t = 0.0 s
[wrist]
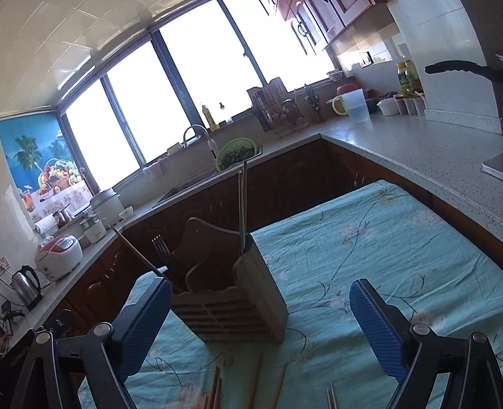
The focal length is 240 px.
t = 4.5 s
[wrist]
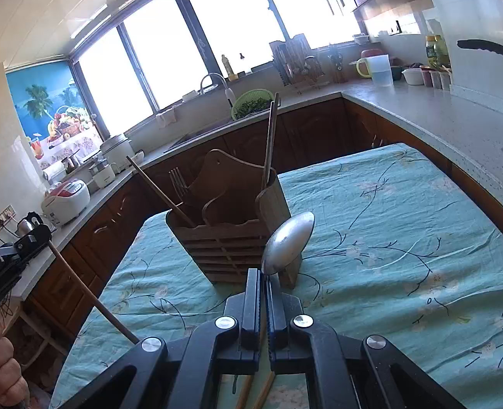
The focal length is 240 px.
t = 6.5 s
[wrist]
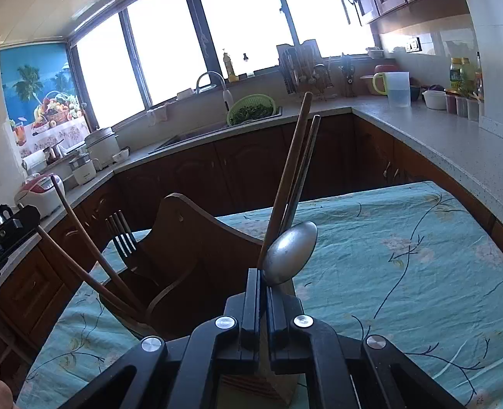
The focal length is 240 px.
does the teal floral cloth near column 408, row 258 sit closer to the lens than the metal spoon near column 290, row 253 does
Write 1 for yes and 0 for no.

0

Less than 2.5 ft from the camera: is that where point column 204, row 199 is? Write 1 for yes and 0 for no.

0

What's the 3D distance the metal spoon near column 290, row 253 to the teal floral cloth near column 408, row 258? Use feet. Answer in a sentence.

A straight line from the metal spoon near column 290, row 253 to the teal floral cloth near column 408, row 258 would be 0.8 ft long.

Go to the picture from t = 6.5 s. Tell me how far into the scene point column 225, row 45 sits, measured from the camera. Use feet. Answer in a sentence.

The distance from the camera to point column 225, row 45 is 5.3 ft.

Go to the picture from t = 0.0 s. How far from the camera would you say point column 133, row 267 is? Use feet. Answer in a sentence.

The range from the camera to point column 133, row 267 is 4.8 ft.

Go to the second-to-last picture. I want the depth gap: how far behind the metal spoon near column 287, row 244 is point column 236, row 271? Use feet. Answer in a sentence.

Subtracting the depth of the metal spoon near column 287, row 244 from that of point column 236, row 271 gives 0.6 ft.

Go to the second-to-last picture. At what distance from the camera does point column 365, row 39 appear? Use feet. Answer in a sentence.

The camera sees point column 365, row 39 at a depth of 4.6 ft.

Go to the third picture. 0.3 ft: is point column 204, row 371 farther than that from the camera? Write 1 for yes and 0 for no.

0

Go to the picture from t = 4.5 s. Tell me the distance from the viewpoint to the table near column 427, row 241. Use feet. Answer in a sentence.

The table near column 427, row 241 appears at a camera distance of 0.8 ft.

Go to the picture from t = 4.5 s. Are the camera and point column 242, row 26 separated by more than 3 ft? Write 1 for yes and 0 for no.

1

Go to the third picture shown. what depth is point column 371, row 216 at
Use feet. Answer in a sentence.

From where the picture was taken, point column 371, row 216 is about 1.1 ft away.

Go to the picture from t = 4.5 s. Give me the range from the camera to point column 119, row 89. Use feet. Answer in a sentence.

The z-distance from the camera to point column 119, row 89 is 6.3 ft.

